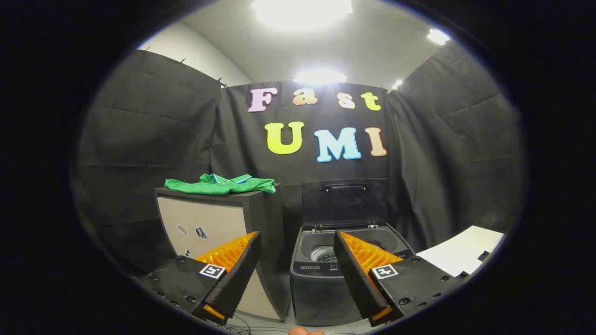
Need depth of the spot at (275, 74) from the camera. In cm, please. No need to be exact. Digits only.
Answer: 236
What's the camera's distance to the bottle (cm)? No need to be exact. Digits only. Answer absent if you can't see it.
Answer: absent
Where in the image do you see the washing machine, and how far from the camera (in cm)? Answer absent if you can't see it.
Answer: (326, 279), 28 centimetres
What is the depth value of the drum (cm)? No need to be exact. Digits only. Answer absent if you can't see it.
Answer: 54
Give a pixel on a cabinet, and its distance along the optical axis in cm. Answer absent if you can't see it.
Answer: (209, 228), 30 centimetres
